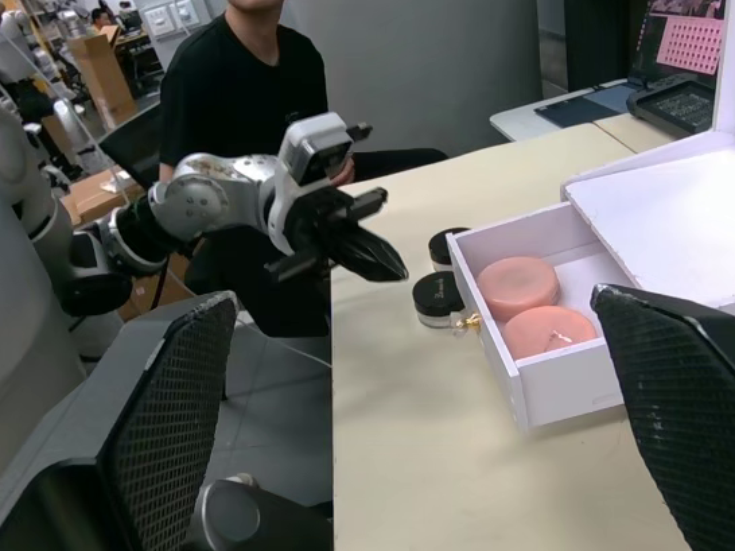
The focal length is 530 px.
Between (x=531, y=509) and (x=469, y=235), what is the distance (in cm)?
18.3

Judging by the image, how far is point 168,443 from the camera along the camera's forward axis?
71 millimetres

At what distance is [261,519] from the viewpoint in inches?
19.76

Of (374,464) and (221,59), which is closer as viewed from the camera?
(374,464)

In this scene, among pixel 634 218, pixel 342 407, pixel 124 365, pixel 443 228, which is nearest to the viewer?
pixel 124 365

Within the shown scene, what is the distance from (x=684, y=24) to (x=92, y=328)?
45.80 inches

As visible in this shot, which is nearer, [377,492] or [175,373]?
[175,373]

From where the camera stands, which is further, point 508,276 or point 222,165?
point 222,165

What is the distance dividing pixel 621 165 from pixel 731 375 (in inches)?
13.90

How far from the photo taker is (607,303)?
0.100 m

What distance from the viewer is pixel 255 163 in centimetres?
44.9

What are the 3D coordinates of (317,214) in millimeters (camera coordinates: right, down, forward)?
(-37, -45, 389)

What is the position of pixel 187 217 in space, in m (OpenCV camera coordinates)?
(-0.154, -0.050, 0.451)

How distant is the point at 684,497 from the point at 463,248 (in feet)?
1.014

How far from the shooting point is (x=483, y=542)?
1.010 ft

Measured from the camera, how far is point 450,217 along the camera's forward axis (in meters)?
0.630

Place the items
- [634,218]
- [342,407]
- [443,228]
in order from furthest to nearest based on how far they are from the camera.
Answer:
[443,228] → [342,407] → [634,218]

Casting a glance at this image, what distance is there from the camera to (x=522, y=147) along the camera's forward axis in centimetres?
75.2

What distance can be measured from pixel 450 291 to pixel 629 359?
1.232 feet

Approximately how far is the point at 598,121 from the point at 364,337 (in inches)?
20.43

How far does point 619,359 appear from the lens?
9.7 centimetres

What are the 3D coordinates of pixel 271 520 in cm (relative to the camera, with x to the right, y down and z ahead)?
(-9.3, 23.7, 51.0)

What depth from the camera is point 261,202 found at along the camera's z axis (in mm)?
433
